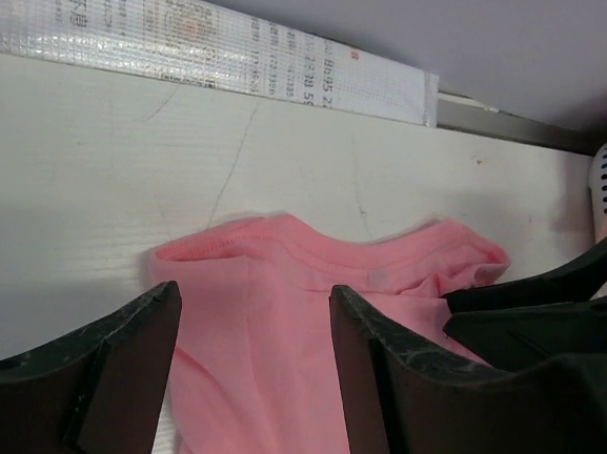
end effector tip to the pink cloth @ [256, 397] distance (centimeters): 8.8
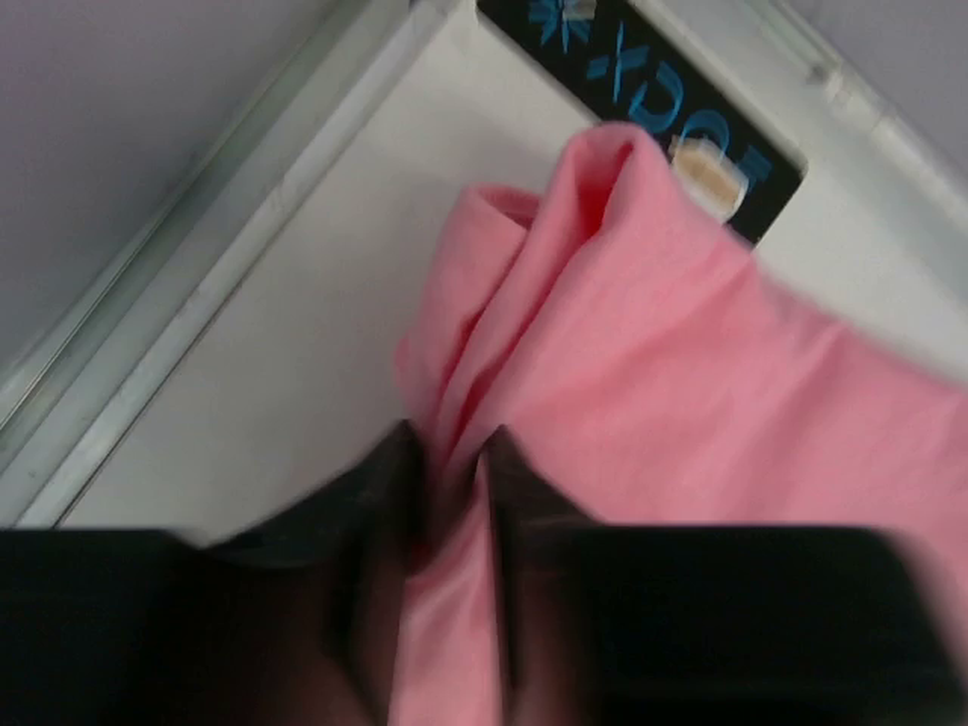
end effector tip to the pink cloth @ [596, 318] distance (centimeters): 4.6
